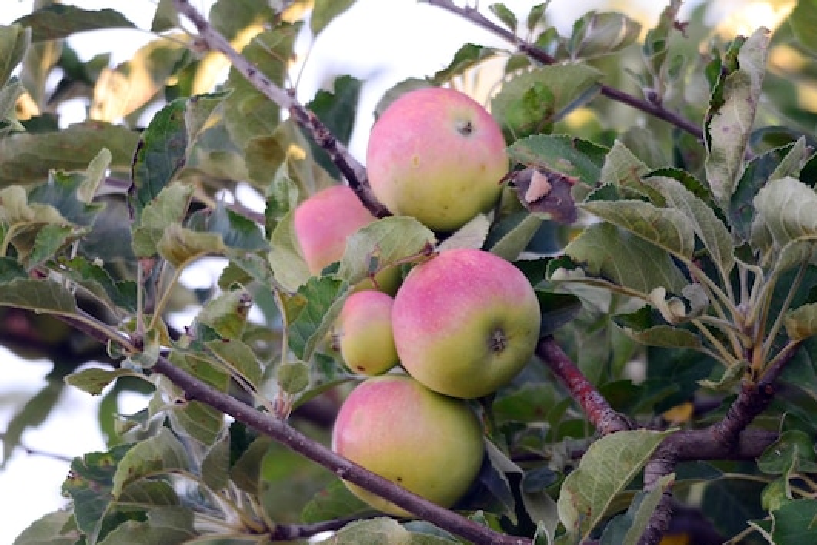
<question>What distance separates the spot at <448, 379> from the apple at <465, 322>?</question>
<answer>approx 32mm</answer>
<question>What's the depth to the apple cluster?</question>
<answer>Somewhere near 902mm.</answer>
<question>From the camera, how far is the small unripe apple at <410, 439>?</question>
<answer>Estimated at 908mm.</answer>
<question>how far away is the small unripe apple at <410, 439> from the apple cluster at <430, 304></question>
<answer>64mm or so.</answer>
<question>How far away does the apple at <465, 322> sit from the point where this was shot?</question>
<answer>899mm from the camera.</answer>
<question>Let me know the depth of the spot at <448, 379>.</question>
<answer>Depth: 914mm.</answer>
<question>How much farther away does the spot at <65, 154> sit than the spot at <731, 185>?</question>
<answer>Roughly 178mm.</answer>
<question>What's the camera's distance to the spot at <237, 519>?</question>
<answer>Estimated at 950mm.</answer>
